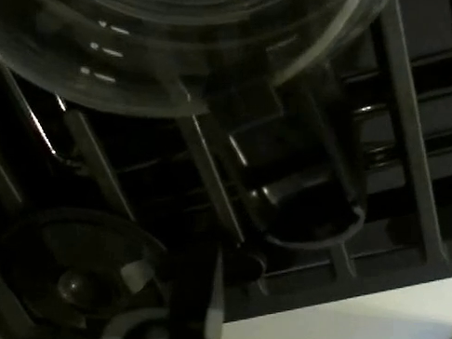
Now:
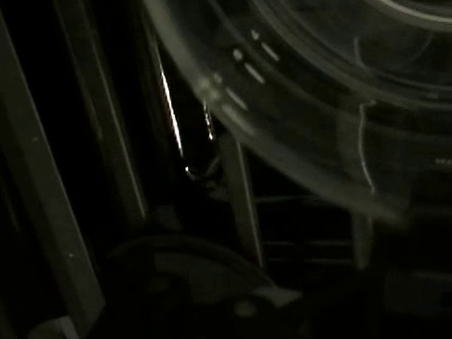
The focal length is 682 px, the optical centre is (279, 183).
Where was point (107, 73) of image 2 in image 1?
out of view
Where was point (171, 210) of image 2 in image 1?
[45, 191]
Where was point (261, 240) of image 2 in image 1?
[128, 198]
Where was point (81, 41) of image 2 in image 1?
out of view
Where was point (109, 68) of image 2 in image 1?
out of view
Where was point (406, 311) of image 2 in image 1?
on the gripper
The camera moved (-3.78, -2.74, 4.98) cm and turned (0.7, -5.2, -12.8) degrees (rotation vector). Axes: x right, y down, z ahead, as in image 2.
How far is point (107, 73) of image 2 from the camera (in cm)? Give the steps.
Same point in image 1: out of view, so can't triangulate
Depth by eye ~ 28.8 cm
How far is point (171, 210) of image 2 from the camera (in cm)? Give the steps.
Same point in image 1: (45, 191)
Lens distortion: small
Without the rotation = (45, 191) rotated by (-0.7, 5.2, 12.8) degrees = (115, 155)
Disparity in x = 115 - 171 = -56 px
Pixels from centre = 115 - 279 = -164 px
Depth = (focal length * move right - pixels from centre * move ahead) / disparity = (682 * (-3.78) - (-164) * 4.98) / (-56) = (-2577.96 - (-816.72)) / (-56) = -1761.24 / (-56) = 31.5 cm
